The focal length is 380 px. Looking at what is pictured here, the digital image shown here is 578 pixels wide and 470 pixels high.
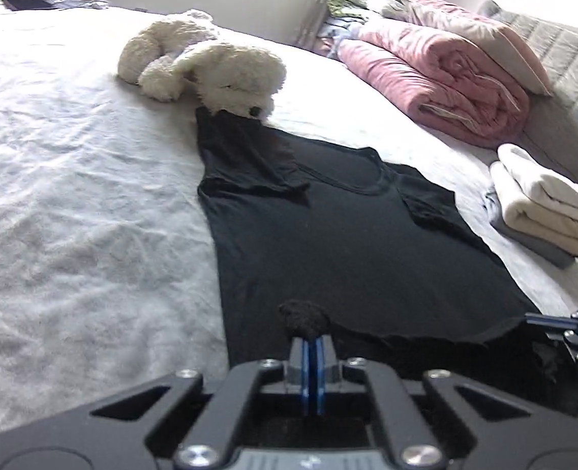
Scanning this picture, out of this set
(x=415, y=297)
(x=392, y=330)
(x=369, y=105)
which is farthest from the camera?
(x=369, y=105)

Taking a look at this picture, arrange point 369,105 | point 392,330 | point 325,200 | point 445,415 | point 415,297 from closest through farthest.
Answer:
point 445,415 → point 392,330 → point 415,297 → point 325,200 → point 369,105

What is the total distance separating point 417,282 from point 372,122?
55.1 cm

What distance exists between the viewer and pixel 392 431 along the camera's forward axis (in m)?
0.065

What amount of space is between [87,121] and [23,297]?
252 millimetres

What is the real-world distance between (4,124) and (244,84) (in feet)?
0.999

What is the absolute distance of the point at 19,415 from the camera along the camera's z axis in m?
0.126

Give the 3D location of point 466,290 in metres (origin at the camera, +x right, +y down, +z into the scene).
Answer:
(0.178, 0.054, 0.351)

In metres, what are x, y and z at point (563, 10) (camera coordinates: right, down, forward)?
(1.154, -0.994, 1.100)

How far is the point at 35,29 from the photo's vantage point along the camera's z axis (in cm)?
67.5

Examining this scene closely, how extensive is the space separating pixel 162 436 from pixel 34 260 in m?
0.189

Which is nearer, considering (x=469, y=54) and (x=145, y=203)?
(x=145, y=203)

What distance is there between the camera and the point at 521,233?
55.2cm

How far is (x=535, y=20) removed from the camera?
119.9 cm

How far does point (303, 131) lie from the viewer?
0.568 m

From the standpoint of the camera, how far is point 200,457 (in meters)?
0.057

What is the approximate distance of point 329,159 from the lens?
0.496 m

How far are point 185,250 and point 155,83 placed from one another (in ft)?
1.017

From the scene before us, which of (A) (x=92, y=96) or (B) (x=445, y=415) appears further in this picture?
(A) (x=92, y=96)

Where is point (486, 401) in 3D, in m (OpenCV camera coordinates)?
(0.047, 0.040, 0.077)

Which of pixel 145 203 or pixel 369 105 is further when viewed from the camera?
pixel 369 105

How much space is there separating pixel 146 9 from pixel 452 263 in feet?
8.053

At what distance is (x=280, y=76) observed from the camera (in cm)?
50.1
